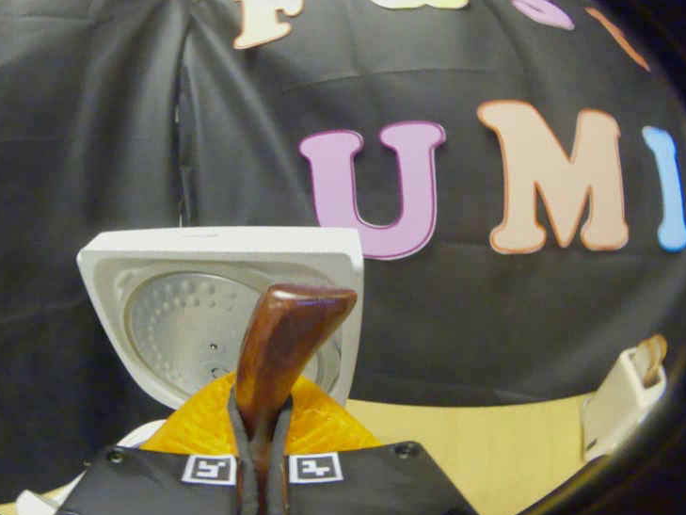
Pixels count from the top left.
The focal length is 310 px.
From the lid seen at column 184, row 306, how far is the handle seen at column 288, row 344? Reply in plain English. That's roughly 138mm.
From point column 397, row 242, how far is point column 382, row 63? Reply in plain English. That's roughly 421mm.
From point column 421, row 400, how far is point column 145, row 147? Reply in plain English. That's roughly 911mm.
From point column 75, row 95, how far is point column 60, row 219? Reply in plain English. That's roughly 309mm.
